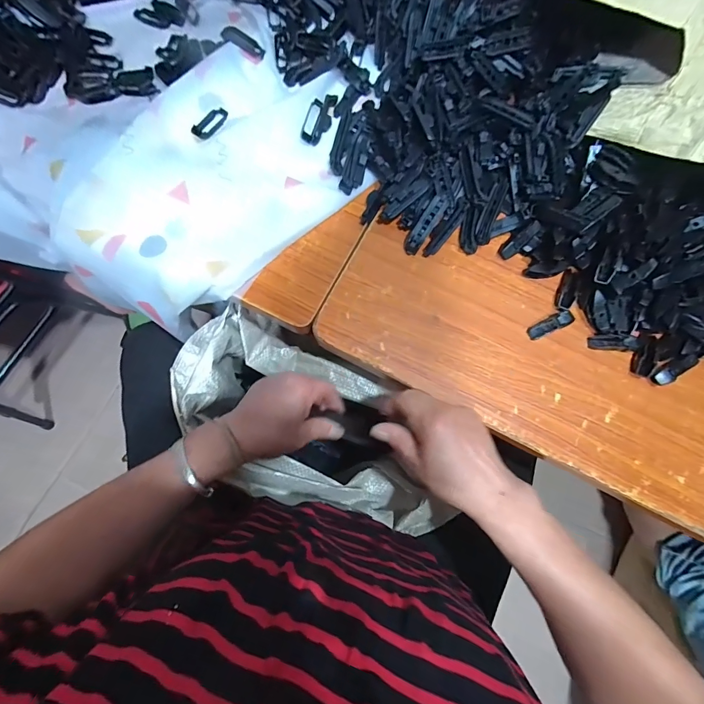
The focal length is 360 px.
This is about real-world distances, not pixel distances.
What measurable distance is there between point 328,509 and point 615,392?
0.339 m

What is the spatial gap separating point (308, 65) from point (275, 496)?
1.876ft

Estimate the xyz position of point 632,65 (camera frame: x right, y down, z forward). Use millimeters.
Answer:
(307, -314, 399)

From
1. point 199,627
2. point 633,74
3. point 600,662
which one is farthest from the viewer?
point 633,74

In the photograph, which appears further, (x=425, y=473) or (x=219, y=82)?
(x=219, y=82)

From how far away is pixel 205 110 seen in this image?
1.484 ft

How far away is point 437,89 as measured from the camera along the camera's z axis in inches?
17.12

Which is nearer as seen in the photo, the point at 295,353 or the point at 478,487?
the point at 478,487

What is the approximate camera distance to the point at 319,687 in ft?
0.624

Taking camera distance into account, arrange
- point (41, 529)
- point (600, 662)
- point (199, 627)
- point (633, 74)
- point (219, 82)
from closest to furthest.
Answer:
point (199, 627), point (600, 662), point (41, 529), point (633, 74), point (219, 82)

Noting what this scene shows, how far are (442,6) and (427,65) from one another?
0.204 feet

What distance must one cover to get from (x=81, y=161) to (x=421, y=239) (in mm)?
410

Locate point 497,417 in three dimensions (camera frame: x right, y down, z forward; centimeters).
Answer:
(15.8, 7.0, 39.5)

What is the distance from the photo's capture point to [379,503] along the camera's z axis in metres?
0.474

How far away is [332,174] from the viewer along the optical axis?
45.5 cm

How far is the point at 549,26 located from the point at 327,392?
0.491 meters

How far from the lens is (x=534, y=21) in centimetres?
41.8

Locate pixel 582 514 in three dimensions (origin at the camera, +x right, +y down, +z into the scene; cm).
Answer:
(59.3, 41.7, 93.7)

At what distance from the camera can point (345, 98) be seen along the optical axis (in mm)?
473

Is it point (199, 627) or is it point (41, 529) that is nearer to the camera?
point (199, 627)

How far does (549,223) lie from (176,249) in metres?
0.434

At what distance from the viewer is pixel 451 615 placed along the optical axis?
0.242 m

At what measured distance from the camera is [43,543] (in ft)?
0.905
